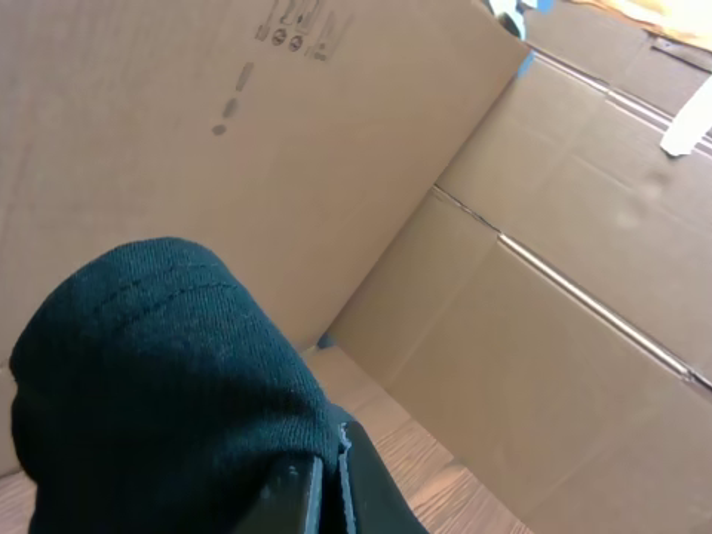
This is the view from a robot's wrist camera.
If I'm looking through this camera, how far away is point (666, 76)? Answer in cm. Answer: 79.9 centimetres
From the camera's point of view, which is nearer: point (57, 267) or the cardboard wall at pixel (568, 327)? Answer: point (57, 267)
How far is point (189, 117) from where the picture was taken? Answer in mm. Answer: 435 millimetres
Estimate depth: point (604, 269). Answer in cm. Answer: 88.5 centimetres
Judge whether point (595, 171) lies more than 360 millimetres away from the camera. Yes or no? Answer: yes
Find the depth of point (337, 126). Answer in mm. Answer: 617 millimetres
